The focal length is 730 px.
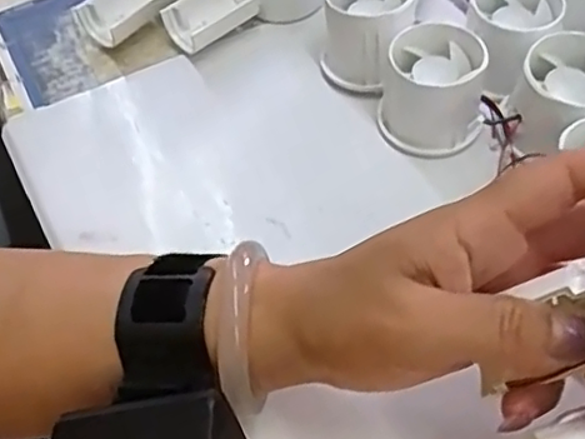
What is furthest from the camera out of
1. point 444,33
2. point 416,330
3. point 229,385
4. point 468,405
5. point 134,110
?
point 134,110

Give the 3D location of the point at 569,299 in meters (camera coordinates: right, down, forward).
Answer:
(0.088, 0.025, 0.230)

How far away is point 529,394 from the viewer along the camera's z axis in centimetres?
24.8

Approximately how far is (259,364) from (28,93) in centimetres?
26.1

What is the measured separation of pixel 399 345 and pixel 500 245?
0.166 ft

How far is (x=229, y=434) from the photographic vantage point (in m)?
0.26

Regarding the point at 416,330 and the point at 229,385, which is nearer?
the point at 416,330

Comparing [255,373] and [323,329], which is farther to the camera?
[255,373]

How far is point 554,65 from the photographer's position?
38.0 cm

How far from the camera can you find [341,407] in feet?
1.02

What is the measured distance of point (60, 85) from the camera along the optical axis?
1.466 ft

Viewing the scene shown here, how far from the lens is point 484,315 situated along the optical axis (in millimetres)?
225

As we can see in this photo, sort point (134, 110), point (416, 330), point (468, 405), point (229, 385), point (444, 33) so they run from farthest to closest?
1. point (134, 110)
2. point (444, 33)
3. point (468, 405)
4. point (229, 385)
5. point (416, 330)

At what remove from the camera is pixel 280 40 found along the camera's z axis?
46.5cm

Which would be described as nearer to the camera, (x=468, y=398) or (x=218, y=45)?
(x=468, y=398)

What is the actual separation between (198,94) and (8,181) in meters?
0.28

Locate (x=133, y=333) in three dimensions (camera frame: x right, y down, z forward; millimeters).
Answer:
(-61, 43, 278)

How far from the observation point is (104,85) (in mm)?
446

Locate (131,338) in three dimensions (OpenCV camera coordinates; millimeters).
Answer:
(-61, 45, 278)

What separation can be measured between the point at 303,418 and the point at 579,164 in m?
0.15

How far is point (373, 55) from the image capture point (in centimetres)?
40.9

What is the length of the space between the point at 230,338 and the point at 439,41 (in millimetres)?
214

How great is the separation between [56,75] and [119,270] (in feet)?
0.66
